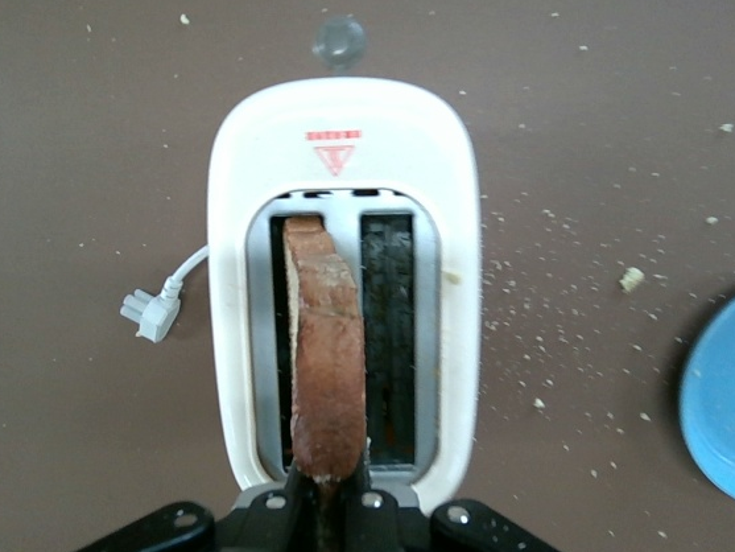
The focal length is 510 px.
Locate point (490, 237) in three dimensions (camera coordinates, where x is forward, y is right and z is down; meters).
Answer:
(0.394, 0.095, -0.030)

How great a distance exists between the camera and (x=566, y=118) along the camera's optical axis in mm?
379

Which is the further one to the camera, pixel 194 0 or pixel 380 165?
pixel 194 0

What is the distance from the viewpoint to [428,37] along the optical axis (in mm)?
369

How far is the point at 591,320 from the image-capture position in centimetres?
40.5

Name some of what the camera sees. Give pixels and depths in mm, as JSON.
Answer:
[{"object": "toaster", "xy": [454, 211], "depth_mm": 232}, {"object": "slice", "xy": [325, 341], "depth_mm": 113}]

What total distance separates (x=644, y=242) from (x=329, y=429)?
361 mm

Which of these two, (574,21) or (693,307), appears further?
(693,307)

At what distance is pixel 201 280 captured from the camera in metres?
0.398

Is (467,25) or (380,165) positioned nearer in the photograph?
(380,165)

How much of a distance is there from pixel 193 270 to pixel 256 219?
185mm

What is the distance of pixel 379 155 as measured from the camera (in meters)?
0.226

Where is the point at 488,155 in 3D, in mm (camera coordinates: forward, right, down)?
(384, 91, -91)

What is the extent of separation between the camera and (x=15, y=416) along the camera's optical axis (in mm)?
420

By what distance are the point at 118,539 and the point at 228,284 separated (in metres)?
0.142

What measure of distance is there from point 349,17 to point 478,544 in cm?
36.0

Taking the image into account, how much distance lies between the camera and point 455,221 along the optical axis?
233 millimetres

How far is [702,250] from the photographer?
39.5 cm
